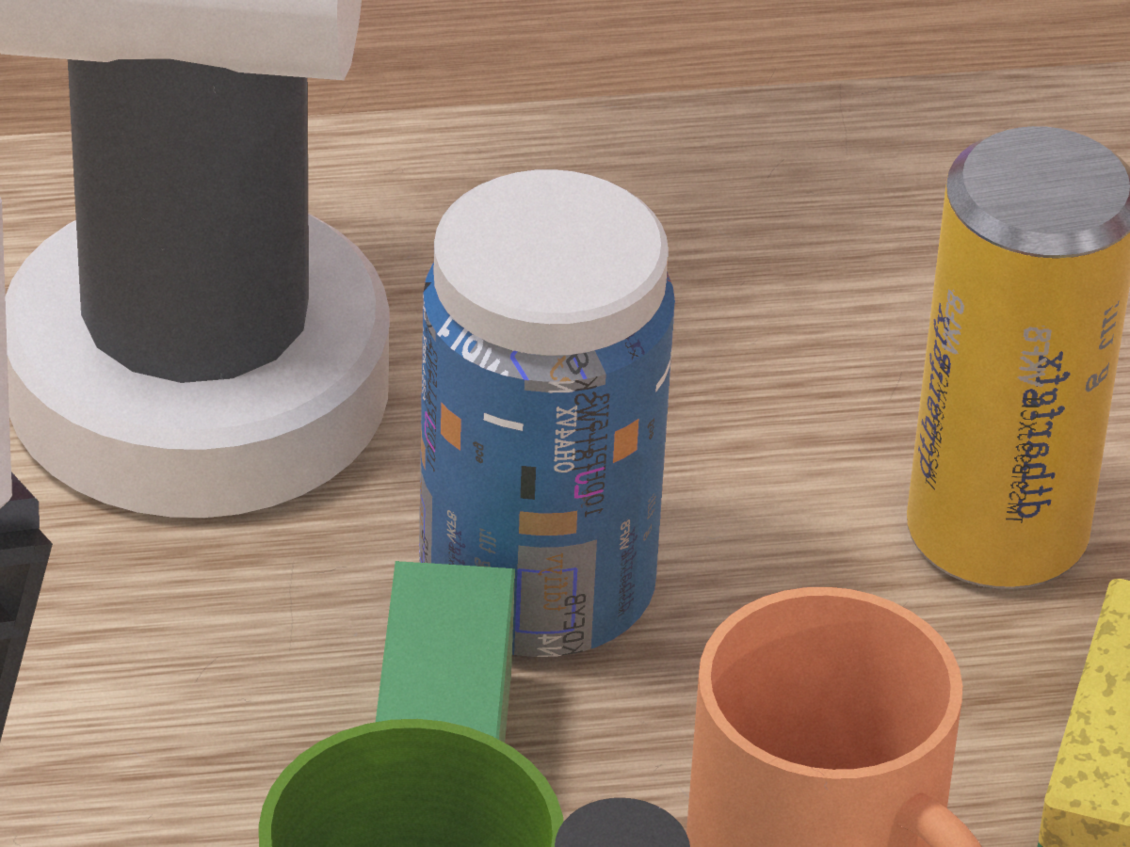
In this image, the depth of the jar seen at x=548, y=401 is roughly 1.19 meters.
Measured from the camera, the can seen at x=1021, y=356 is 1.23 meters away.
The depth of the surface at x=1030, y=537 is 1.27 meters.
The z-distance from the camera to the surface at x=1069, y=118 is 1.45 meters.
